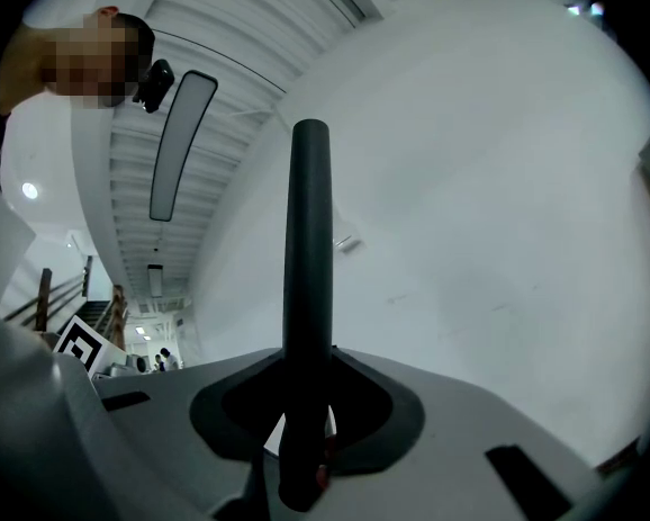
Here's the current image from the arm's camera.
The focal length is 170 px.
**Between the spot at (x=344, y=143) and the spot at (x=233, y=223), what's closest to the camera? Use a full sentence.**
Comparing the spot at (x=344, y=143) with the spot at (x=233, y=223), the nearer to the camera is the spot at (x=344, y=143).

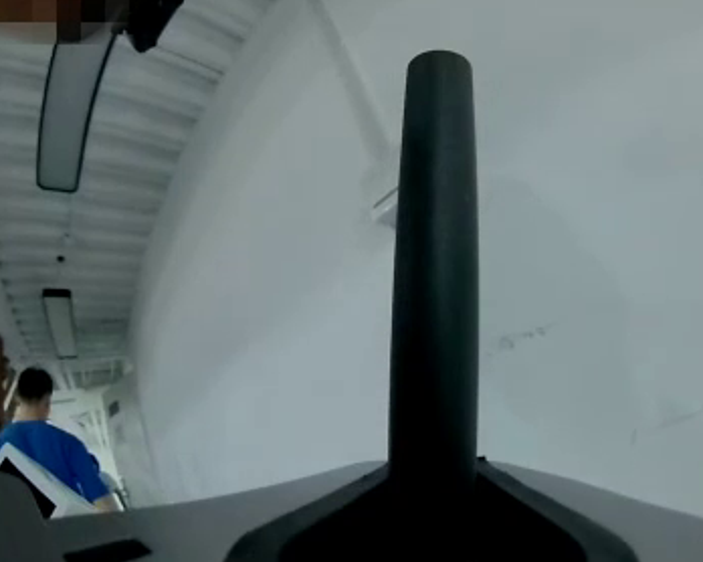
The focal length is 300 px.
**Between the spot at (x=578, y=172) and the spot at (x=209, y=91), what's closest to the camera? Use a full sentence.**
Comparing the spot at (x=578, y=172) with the spot at (x=209, y=91), the nearer to the camera is the spot at (x=578, y=172).

